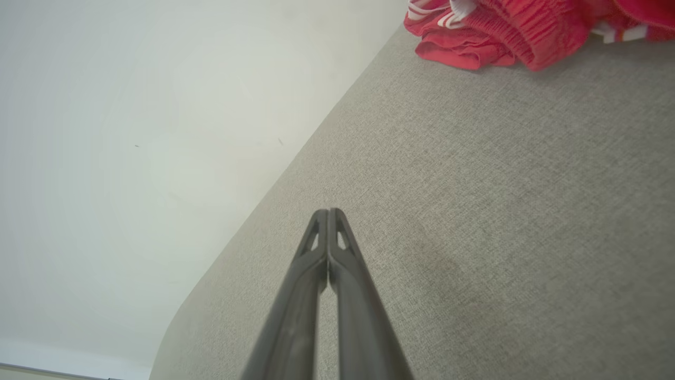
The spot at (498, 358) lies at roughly 12cm from the camera.
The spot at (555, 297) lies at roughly 11cm from the camera.
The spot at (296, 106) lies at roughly 55cm from the camera.
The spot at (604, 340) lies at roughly 10cm from the camera.
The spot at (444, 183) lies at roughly 19cm from the camera.
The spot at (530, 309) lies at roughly 12cm from the camera.
